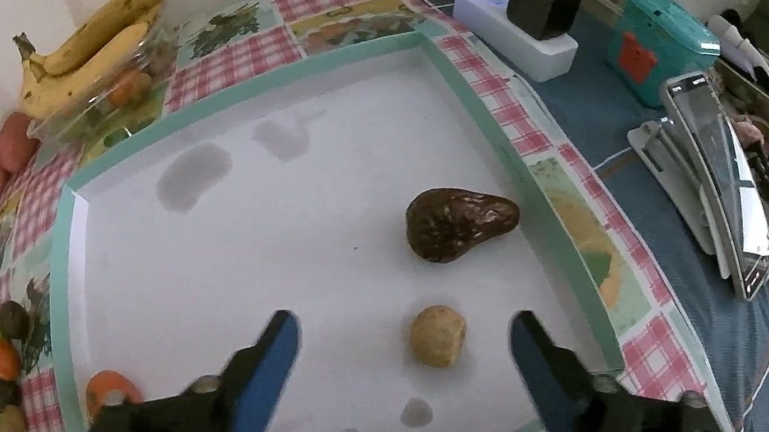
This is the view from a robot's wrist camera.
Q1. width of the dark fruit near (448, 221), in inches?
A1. Close to 1.1 in.

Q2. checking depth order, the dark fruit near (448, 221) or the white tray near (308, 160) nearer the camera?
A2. Closer: the dark fruit

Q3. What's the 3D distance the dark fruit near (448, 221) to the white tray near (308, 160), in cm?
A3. approx 9.6 cm

